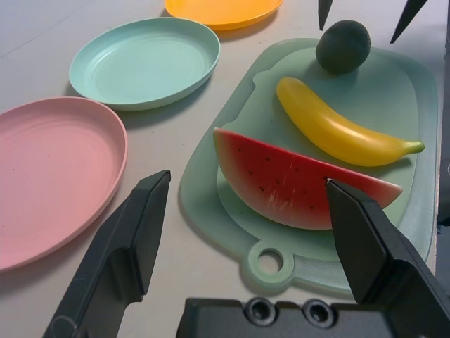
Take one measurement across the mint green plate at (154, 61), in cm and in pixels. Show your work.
Real size ≈ 18.1 cm
Opposite edges: (69, 79), (219, 49)
Apparent size = √((219 - 69)² + (79 - 49)²) = 153 px
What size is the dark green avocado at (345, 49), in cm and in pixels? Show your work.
Real size ≈ 5.4 cm
Opposite edges: (326, 30), (360, 64)
Apparent size = √((360 - 326)² + (64 - 30)²) = 48 px
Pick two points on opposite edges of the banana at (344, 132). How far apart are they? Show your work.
Real size ≈ 12.1 cm
Opposite edges: (278, 99), (397, 159)
Apparent size = √((397 - 278)² + (159 - 99)²) = 133 px
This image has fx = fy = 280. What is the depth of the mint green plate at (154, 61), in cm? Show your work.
Distance = focal length × real size / apparent size = 280 × 18.1 / 153 = 33.1 cm
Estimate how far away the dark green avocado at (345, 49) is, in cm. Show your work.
Distance = focal length × real size / apparent size = 280 × 5.4 / 48 = 31.5 cm
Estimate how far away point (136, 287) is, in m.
0.088
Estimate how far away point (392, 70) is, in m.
0.320
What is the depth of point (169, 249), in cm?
21.1
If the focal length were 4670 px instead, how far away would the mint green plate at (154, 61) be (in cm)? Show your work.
Distance = focal length × real size / apparent size = 4670 × 18.1 / 153 = 552.5 cm
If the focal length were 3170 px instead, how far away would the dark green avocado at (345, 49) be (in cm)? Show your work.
Distance = focal length × real size / apparent size = 3170 × 5.4 / 48 = 356.6 cm
